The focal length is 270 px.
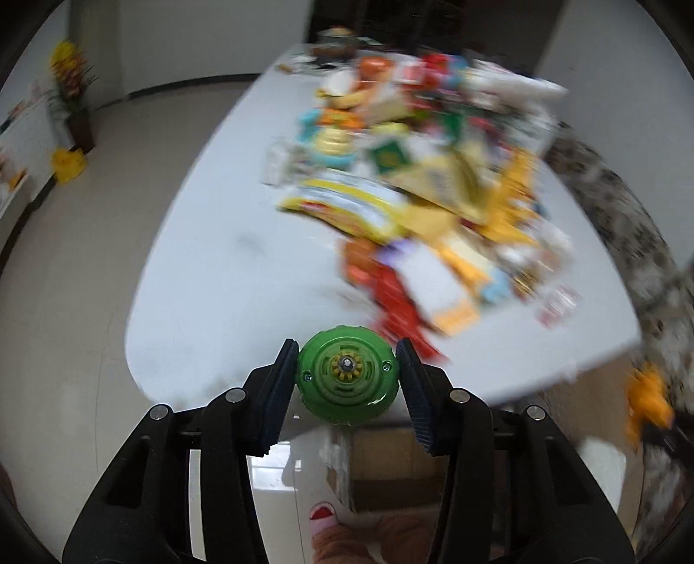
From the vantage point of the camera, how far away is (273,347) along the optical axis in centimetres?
17.7

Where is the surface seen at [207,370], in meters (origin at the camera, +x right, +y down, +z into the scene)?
(-0.097, 0.061, 0.157)

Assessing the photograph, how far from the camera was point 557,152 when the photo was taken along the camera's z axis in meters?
1.23

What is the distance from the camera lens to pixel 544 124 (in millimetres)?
205

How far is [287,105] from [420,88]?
0.26 meters

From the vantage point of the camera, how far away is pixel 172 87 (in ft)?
7.02

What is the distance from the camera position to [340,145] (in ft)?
0.88

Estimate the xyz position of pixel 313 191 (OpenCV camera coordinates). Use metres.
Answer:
(-0.033, -0.081, 0.232)

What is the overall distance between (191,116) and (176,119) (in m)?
0.15

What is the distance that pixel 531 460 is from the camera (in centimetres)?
4.6

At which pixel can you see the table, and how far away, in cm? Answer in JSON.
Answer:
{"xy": [207, 278], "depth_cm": 19.3}

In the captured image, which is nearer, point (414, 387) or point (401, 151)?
point (414, 387)

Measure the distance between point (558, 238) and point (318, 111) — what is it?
13.73 inches

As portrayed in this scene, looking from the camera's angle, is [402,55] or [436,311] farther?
[402,55]

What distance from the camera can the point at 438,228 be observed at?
0.21 metres

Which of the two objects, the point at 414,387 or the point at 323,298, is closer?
the point at 414,387

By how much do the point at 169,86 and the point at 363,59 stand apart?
339.8 centimetres

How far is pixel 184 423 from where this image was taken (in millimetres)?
66
